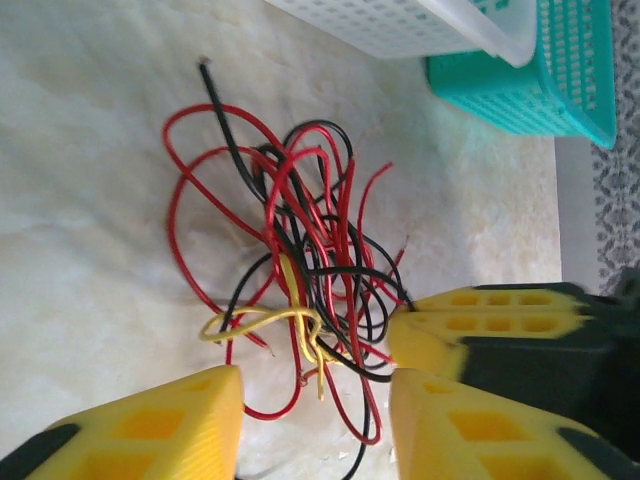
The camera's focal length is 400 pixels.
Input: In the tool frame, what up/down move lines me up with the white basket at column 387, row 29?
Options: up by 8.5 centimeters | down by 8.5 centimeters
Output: up by 8.5 centimeters
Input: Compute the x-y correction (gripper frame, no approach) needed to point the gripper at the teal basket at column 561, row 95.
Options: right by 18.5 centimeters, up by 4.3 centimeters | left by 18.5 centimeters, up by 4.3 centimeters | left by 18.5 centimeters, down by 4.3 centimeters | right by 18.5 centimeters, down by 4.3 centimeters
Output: right by 18.5 centimeters, up by 4.3 centimeters
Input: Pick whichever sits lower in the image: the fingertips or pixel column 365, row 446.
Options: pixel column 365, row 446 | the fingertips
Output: pixel column 365, row 446
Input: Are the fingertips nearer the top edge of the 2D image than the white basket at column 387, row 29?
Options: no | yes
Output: no
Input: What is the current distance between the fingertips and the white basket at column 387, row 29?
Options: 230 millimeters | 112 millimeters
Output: 230 millimeters
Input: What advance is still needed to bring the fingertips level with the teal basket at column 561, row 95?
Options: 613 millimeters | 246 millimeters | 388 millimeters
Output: 246 millimeters
